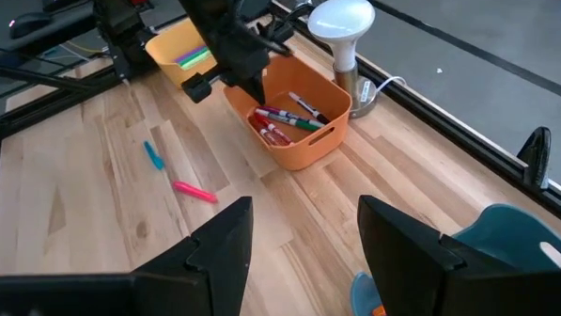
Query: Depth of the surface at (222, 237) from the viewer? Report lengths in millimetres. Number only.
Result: 74
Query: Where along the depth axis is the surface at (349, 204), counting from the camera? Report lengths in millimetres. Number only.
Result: 433
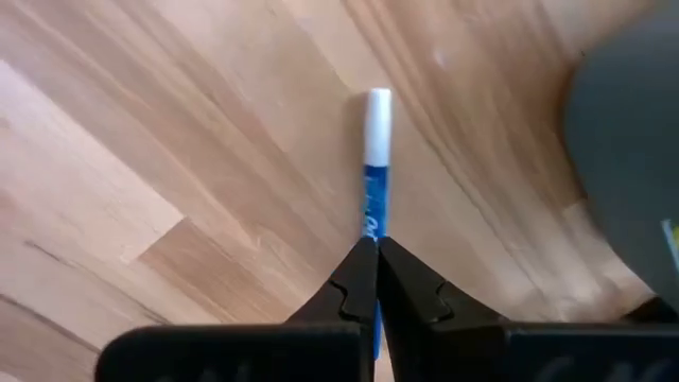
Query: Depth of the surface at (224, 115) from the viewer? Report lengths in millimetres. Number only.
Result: 137
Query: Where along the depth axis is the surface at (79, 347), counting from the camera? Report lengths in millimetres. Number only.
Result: 173
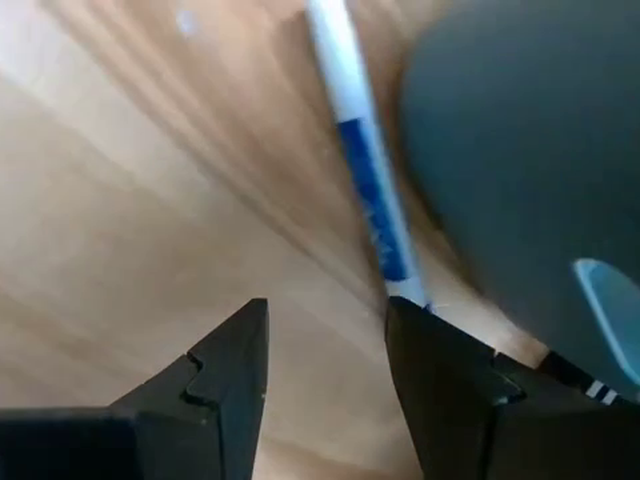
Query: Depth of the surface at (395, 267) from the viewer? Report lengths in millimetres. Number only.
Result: 147
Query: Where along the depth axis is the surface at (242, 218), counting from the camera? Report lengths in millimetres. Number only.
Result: 121
